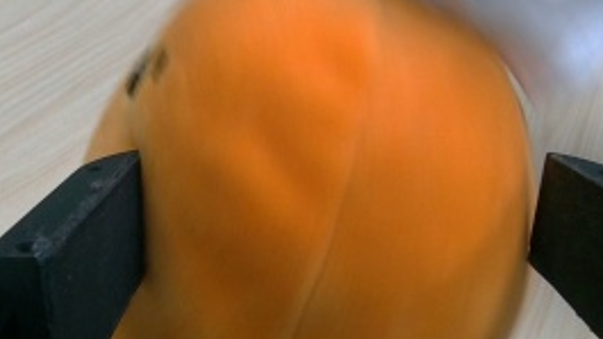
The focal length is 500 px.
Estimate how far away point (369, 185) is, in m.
0.077
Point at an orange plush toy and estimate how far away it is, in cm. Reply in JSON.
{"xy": [317, 112], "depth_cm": 7.7}
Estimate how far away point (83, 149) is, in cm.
22.4
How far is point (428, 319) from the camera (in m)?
0.084
